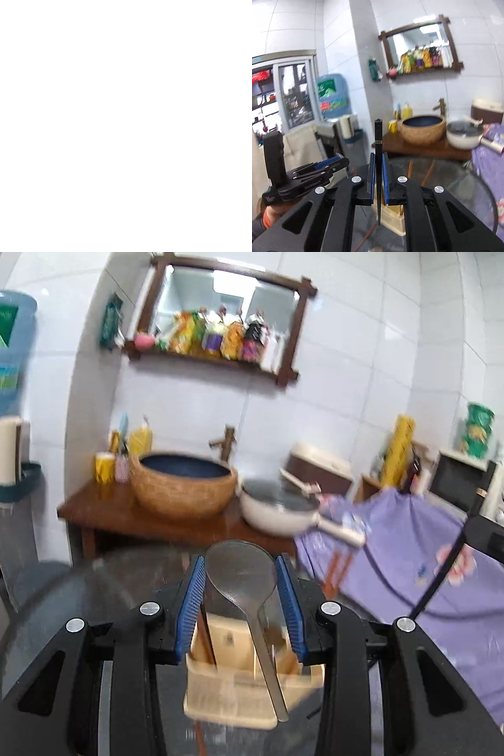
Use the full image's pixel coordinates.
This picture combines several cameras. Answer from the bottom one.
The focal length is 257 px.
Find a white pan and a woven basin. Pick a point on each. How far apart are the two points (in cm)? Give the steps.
White pan: pixel (280, 510), depth ~ 77.8 cm
Woven basin: pixel (184, 480), depth ~ 73.2 cm
Difference across the image ~ 29.8 cm
Depth difference = 77.8 - 73.2 = 4.6 cm
Straight-line distance = sqrt(difference across the image**2 + depth difference**2) = sqrt(29.8**2 + 4.6**2) = 30.2 cm
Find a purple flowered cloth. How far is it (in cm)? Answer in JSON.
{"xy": [430, 560], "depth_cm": 70.7}
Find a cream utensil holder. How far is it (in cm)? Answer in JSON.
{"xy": [230, 694], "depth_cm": 21.6}
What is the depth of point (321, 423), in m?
1.17
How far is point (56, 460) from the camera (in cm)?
67.6
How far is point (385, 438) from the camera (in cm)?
123.8
